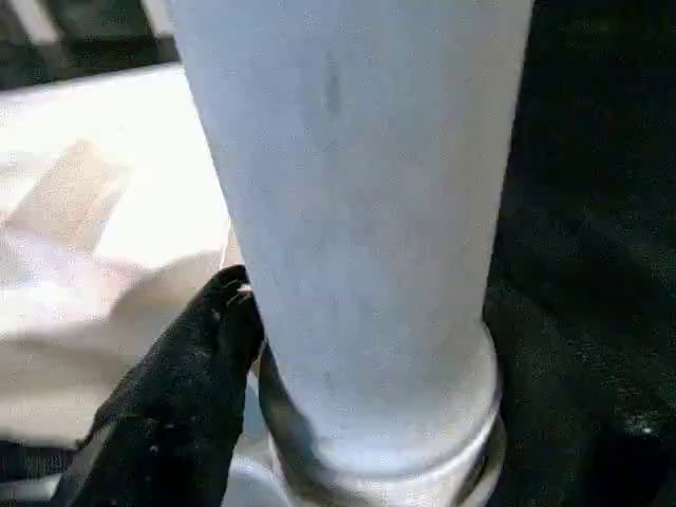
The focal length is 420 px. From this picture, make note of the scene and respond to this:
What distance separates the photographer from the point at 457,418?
7.8 centimetres

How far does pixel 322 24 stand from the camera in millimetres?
40

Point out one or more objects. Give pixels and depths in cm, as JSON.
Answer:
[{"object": "socket collar", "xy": [390, 466], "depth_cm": 7.8}]

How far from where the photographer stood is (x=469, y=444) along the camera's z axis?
79mm

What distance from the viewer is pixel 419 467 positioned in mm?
78

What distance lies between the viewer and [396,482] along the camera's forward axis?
3.09 inches

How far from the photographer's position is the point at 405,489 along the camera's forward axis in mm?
78

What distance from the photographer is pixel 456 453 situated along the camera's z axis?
7.8 cm

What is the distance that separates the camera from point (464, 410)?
0.256ft
